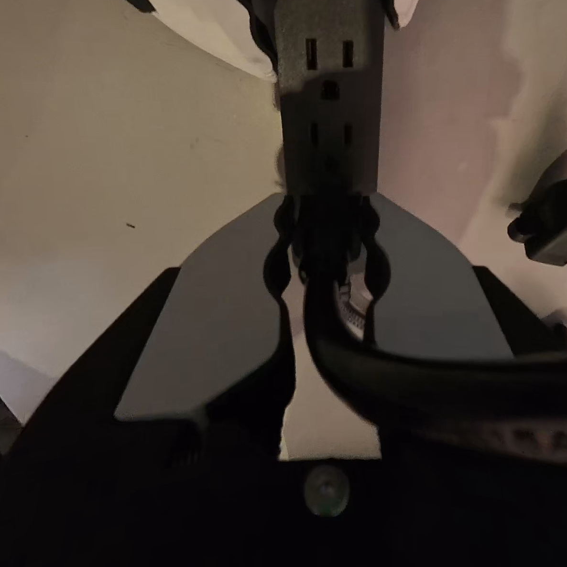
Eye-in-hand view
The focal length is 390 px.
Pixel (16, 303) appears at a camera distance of 27.5 centimetres.
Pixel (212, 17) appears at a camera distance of 10.5 centimetres.
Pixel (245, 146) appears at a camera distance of 17.8 centimetres.
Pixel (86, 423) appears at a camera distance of 7.1 centimetres.
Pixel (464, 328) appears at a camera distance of 7.7 centimetres.
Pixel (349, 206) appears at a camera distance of 12.8 centimetres.
